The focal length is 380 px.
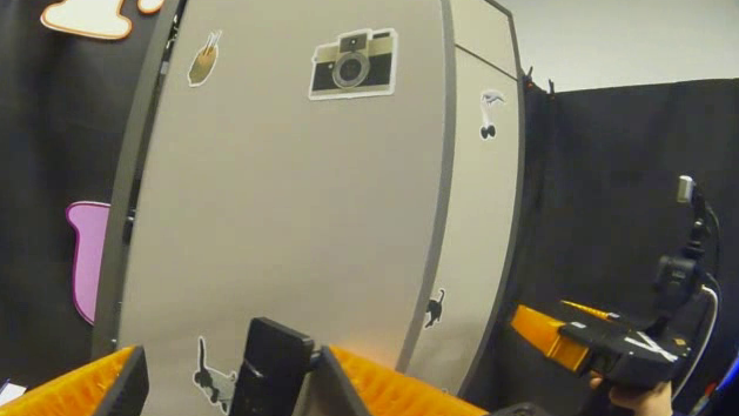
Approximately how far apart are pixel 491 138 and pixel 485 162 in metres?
0.04

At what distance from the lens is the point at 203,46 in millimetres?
228

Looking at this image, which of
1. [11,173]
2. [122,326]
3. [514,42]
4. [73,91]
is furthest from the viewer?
[514,42]

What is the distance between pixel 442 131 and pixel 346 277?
76mm

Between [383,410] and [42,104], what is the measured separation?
2.066ft

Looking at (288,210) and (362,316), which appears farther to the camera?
(288,210)

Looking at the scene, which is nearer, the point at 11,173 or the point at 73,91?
the point at 11,173

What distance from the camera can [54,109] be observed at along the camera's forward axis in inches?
16.06

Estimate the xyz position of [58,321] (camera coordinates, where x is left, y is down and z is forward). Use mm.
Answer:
(500, 240, 446)

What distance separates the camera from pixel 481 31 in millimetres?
504

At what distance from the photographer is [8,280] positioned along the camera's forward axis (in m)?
0.38

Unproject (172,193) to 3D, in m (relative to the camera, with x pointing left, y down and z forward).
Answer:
(0.127, -0.010, 0.218)

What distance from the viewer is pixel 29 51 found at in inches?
14.03

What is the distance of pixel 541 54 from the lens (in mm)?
1520

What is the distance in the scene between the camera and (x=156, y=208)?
0.734 ft

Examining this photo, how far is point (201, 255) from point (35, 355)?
579 mm

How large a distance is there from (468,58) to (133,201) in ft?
1.52

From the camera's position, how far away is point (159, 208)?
0.22 meters

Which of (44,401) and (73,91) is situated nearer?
(44,401)

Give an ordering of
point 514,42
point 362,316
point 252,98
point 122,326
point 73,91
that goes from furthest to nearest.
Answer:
point 514,42
point 73,91
point 122,326
point 252,98
point 362,316

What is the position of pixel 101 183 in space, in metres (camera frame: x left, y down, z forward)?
(0.413, -0.040, 0.475)

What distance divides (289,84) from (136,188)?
15.1 centimetres

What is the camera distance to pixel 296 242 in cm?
16.8
